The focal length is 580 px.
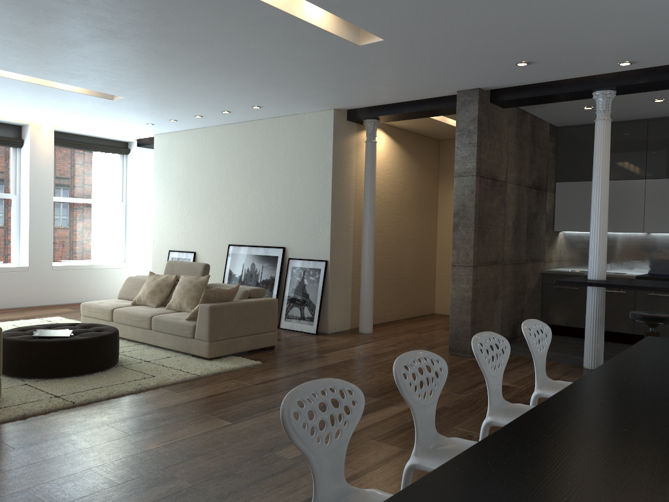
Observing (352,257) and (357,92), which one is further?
(352,257)

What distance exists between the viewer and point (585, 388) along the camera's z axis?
2.42 m

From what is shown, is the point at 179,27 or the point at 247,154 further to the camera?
the point at 247,154

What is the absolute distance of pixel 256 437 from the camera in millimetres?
3798

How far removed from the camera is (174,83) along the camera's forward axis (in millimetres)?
6548

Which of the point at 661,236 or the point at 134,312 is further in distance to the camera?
the point at 661,236

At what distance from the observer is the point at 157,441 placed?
145 inches

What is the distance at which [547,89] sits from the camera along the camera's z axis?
245 inches

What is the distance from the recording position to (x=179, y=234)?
9726mm

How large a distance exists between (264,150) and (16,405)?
16.8 ft

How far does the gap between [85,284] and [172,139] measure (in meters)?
3.03

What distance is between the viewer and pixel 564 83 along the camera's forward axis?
611cm

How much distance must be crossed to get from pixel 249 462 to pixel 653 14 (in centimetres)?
415

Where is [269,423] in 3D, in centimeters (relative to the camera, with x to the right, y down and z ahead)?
(-46, 122, 409)

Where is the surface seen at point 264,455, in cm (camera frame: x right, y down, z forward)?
(-42, 123, 350)

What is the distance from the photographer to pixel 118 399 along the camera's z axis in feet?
14.9

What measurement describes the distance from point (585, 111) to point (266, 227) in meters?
4.56

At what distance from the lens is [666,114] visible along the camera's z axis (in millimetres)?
7453

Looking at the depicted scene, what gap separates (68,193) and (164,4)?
709cm

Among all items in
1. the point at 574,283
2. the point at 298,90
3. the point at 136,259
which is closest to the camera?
the point at 574,283

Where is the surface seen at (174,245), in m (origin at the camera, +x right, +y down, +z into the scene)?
(-2.72, -0.09, 9.83)

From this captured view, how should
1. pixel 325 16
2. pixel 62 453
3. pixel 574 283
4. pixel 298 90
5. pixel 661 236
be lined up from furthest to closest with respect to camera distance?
pixel 661 236 → pixel 298 90 → pixel 574 283 → pixel 325 16 → pixel 62 453

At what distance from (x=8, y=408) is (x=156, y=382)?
45.8 inches
